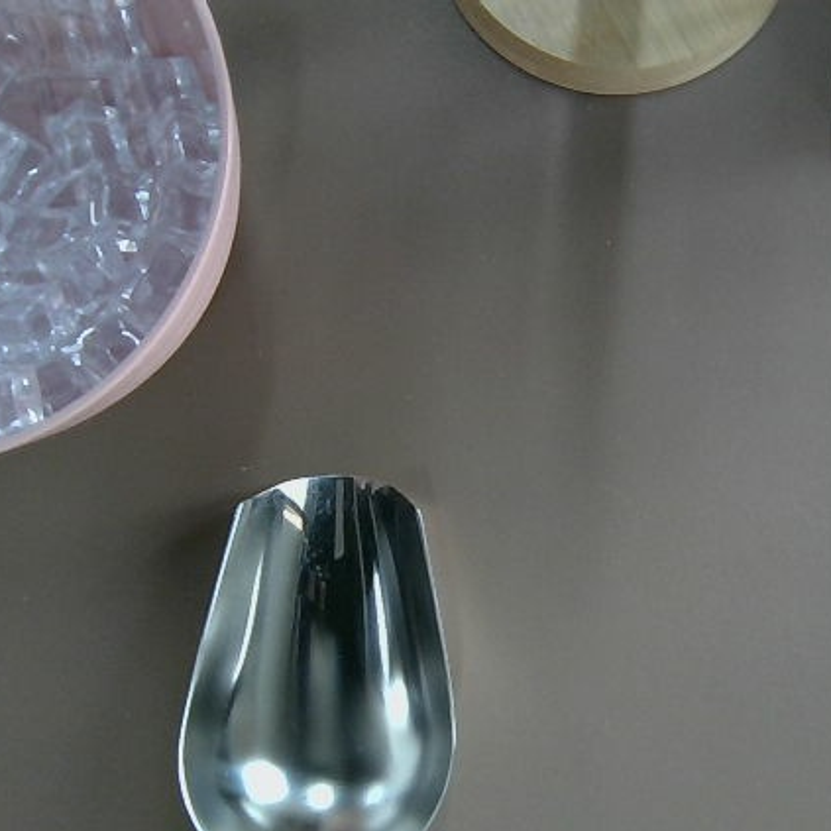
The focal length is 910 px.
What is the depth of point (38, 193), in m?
0.31
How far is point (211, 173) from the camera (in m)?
0.30
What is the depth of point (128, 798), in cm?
35.3
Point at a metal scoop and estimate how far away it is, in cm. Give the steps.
Position in the image: (317, 741)
Opposite edges: (185, 710), (450, 710)
Apparent size = 450 - 185 = 265 px
Actual size ≈ 9.4 cm
Depth = focal length · actual size / apparent size = 910 · 9.4 / 265 = 32.3 cm
